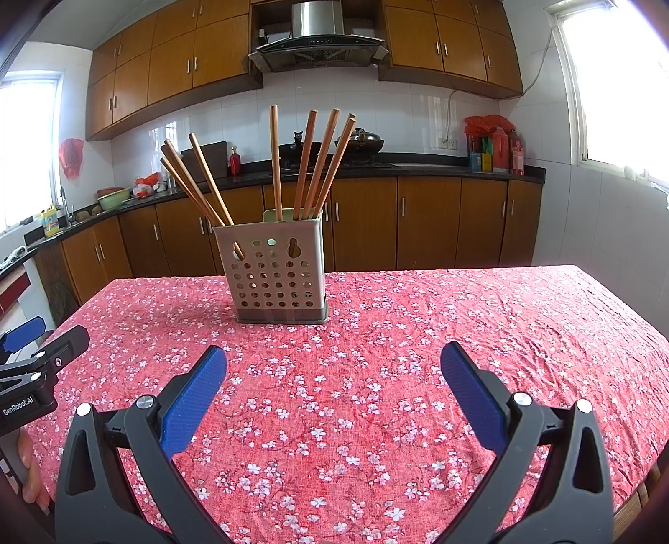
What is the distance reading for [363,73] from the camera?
5.041 ft

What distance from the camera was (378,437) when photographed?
0.184 m

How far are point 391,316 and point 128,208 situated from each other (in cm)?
185.0

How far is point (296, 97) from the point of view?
5.272ft

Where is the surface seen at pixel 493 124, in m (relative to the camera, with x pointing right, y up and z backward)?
(1.235, 1.136, -1.473)

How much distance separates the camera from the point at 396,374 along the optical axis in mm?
252

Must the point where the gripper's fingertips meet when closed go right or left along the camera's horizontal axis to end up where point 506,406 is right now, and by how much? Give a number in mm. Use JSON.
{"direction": "right", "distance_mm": 53}

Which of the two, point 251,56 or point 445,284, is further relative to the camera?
point 251,56

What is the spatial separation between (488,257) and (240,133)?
205.4cm

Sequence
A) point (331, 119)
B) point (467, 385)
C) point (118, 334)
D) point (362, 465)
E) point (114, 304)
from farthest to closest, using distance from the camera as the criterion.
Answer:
1. point (114, 304)
2. point (118, 334)
3. point (331, 119)
4. point (362, 465)
5. point (467, 385)

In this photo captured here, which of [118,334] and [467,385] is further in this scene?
[118,334]

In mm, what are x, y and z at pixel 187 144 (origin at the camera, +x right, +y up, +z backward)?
(-1209, 1045, -1691)

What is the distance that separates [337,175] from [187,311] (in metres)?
1.160

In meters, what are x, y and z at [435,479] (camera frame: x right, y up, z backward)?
(0.079, -0.160, -0.139)

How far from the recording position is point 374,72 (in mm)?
1532

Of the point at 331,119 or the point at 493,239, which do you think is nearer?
the point at 331,119

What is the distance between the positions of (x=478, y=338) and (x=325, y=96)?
1945 millimetres

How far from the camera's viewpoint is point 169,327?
33.7 centimetres

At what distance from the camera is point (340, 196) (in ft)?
4.566

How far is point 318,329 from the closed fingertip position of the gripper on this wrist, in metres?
0.208

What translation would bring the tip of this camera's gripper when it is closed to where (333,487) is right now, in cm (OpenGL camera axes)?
(-0.1, -12.5, -1.5)

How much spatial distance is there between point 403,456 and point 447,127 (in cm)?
220.9

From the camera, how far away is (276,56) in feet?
3.988

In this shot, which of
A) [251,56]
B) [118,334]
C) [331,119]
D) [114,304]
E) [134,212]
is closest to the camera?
[331,119]

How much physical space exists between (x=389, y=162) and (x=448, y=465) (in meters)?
1.973

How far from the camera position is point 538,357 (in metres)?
0.232

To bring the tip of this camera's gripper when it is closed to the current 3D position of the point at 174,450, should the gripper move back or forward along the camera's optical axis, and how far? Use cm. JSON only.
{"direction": "back", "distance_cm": 7.5}
